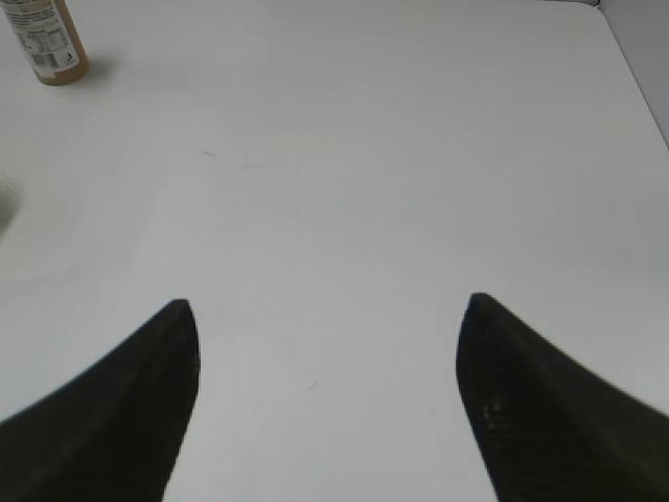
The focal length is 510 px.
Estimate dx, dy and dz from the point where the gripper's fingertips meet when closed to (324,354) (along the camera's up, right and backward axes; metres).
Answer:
(-0.054, -0.007, -0.213)

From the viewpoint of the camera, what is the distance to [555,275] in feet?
1.226

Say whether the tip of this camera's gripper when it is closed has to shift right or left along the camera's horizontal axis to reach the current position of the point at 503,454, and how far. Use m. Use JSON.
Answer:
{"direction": "right", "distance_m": 0.033}

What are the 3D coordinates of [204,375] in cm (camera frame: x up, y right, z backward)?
(-9.1, -8.3, -32.4)

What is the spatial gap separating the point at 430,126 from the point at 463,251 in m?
0.141

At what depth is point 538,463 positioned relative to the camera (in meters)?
0.084

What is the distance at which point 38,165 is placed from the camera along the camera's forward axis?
0.432 meters

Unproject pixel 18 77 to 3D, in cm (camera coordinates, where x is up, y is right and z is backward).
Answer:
(15.0, -31.1, -50.4)

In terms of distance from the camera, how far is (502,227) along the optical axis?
40.0 centimetres

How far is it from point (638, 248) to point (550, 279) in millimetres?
79

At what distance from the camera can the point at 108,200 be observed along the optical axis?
0.411 metres

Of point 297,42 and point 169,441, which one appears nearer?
point 169,441

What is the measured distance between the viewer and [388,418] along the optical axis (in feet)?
1.016

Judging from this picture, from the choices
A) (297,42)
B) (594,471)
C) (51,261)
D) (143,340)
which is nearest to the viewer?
(594,471)

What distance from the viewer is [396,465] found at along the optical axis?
0.294 m

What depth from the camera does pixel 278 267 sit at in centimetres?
37.4

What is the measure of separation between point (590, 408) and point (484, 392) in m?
0.032

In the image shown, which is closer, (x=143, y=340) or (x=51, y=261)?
(x=143, y=340)

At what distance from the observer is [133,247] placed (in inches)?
15.06

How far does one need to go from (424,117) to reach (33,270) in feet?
1.129

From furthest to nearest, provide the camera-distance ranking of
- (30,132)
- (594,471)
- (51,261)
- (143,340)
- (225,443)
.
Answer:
(30,132), (51,261), (225,443), (143,340), (594,471)

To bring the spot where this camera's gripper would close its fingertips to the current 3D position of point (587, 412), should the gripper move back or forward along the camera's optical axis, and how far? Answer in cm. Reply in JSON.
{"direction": "back", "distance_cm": 4.6}

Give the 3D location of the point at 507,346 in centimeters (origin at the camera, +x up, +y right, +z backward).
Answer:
(-2.1, 3.2, -9.6)

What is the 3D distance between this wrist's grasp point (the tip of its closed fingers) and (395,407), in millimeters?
213

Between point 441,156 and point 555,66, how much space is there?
18.7 centimetres

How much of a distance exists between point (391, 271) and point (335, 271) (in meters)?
0.041

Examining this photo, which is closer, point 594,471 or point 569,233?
point 594,471
